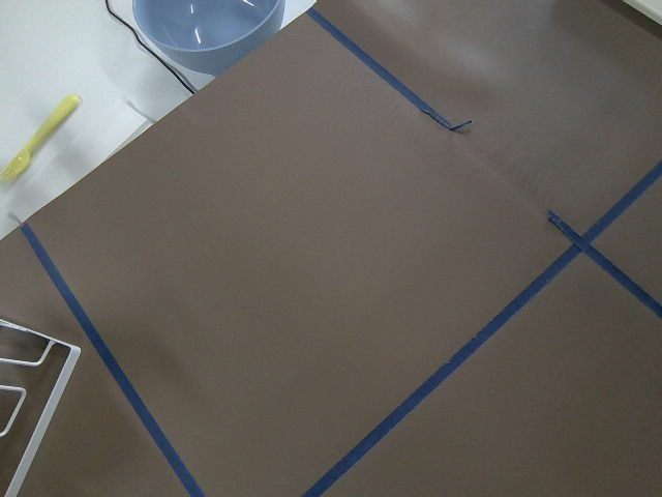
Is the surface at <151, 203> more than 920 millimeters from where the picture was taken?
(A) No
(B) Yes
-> A
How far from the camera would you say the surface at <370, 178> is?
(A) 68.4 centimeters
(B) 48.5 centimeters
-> B
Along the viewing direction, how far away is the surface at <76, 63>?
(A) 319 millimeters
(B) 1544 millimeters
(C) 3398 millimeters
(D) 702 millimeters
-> D
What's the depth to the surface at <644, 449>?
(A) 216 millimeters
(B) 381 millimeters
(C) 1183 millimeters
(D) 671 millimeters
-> B
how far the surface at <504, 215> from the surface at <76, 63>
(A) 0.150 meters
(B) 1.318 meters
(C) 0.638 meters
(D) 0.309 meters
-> C
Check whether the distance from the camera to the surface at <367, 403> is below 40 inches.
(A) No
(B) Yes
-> B
